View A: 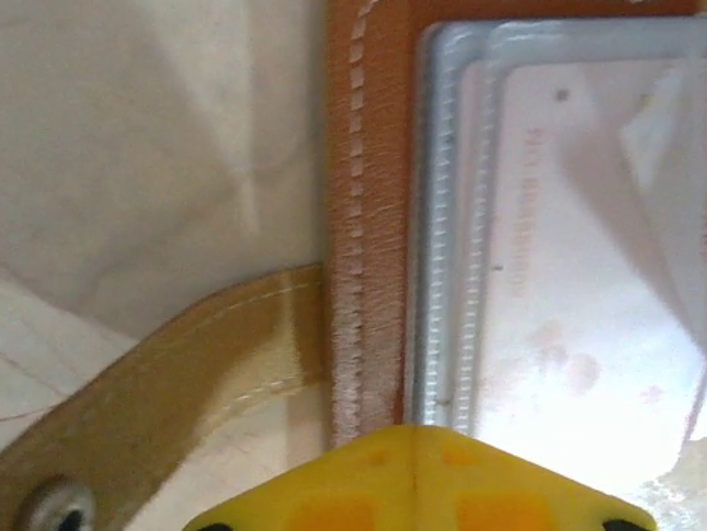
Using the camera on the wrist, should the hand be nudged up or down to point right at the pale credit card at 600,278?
Camera frame says up.
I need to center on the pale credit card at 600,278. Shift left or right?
The pale credit card at 600,278? right.
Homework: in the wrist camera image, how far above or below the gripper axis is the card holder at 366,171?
Nudge it 4.4 centimeters up.
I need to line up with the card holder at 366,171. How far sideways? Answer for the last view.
0.7 centimeters to the left, approximately.
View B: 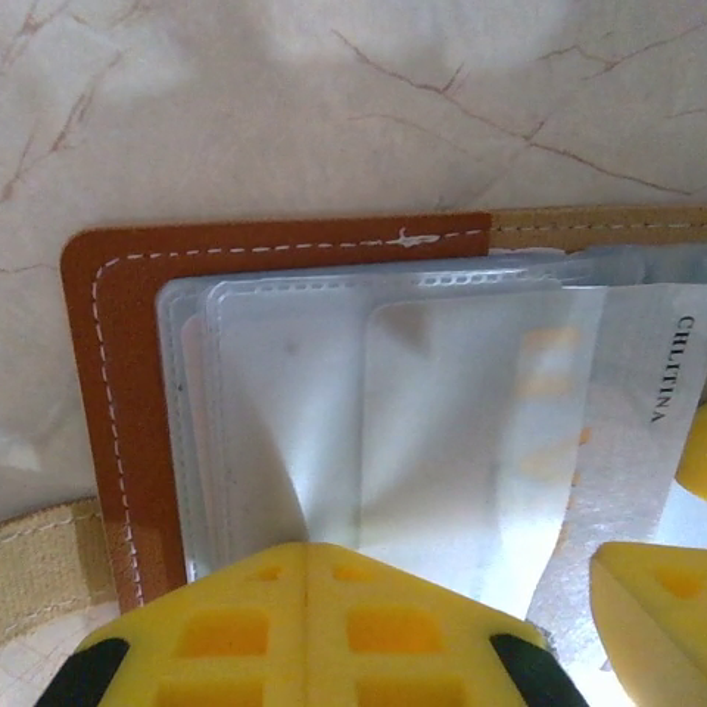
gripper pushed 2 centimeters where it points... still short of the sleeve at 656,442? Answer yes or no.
no
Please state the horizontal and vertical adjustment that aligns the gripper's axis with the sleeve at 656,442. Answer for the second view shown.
Approximately 5.7 centimeters to the right and 1.9 centimeters up.
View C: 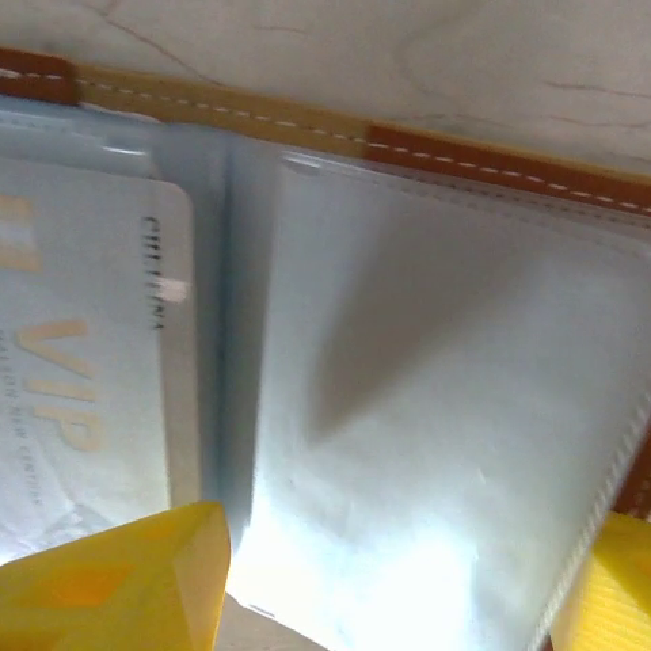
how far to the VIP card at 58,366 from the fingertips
approx 6.0 centimeters
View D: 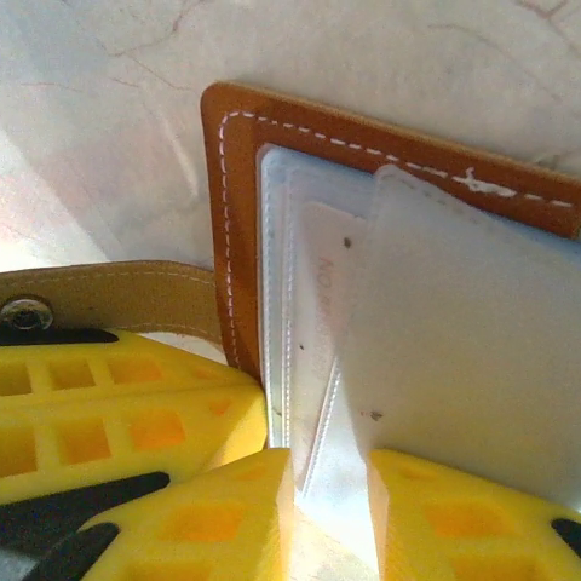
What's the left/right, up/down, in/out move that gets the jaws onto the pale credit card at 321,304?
Head 0.2 centimeters to the left, 3.5 centimeters up and 0.3 centimeters forward.
